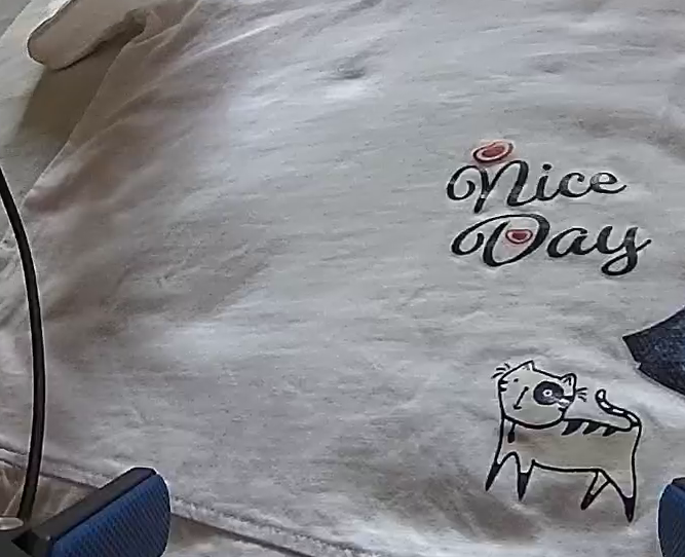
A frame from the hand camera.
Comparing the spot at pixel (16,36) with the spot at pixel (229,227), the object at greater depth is the spot at pixel (16,36).
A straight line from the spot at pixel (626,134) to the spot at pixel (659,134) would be 1.2 centimetres long.
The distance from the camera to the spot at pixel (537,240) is 25.5 centimetres.
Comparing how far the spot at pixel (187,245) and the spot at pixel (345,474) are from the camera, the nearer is the spot at pixel (345,474).
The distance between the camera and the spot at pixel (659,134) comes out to 26.1 centimetres.
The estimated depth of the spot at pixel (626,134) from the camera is 26.6 centimetres.
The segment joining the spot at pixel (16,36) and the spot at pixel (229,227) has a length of 32.2 centimetres.
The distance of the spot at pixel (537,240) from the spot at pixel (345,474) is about 10.1 centimetres.
